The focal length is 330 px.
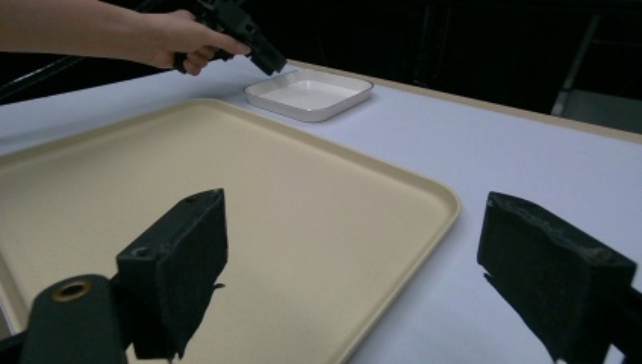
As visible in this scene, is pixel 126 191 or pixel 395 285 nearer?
pixel 395 285

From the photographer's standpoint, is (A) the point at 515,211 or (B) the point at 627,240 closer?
(A) the point at 515,211

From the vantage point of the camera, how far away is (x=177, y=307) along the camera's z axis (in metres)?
0.07

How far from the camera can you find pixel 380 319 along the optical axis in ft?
0.62

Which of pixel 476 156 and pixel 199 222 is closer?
pixel 199 222

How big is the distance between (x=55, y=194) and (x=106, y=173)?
0.04 meters

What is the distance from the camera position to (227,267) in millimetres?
221

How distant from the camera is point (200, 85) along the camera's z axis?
55.0 cm

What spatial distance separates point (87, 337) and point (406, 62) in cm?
174.0

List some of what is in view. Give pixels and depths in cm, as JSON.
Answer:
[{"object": "dish", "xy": [308, 94], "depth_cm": 50.5}]

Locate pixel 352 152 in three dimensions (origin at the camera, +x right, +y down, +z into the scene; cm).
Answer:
(3.1, -2.9, 32.4)

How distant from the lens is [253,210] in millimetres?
270

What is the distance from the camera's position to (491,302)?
0.20 meters

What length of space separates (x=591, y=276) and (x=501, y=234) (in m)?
0.03

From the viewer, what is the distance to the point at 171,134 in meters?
0.39

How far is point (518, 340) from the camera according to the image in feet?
0.57

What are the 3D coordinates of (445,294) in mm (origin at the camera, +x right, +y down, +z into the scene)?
(77, 70, 202)

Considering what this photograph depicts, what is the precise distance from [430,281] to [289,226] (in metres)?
0.11
